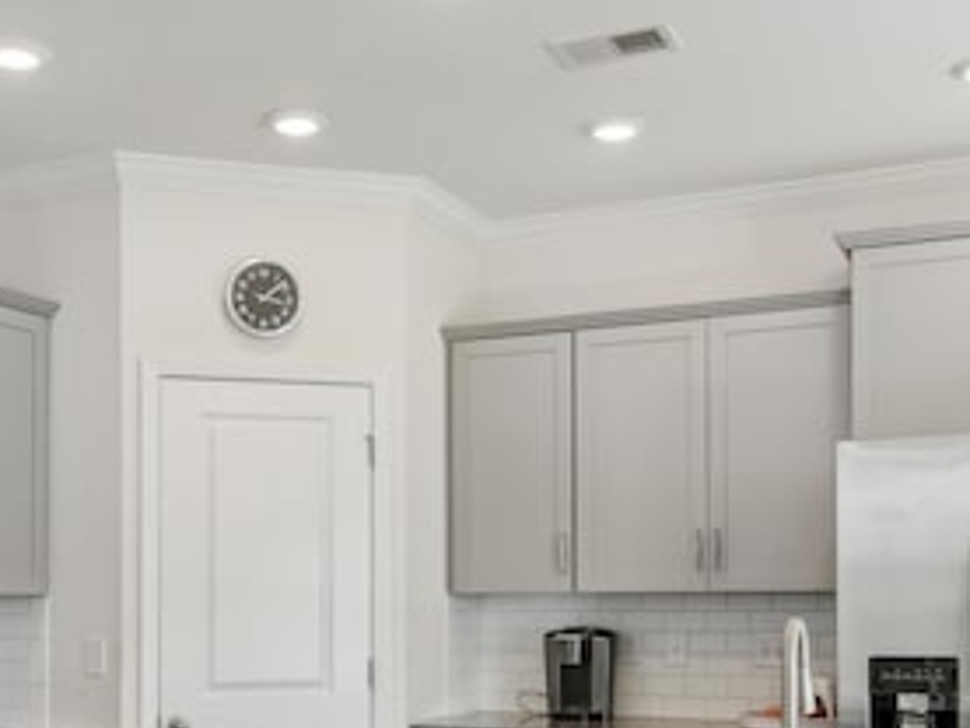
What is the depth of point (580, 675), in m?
5.109
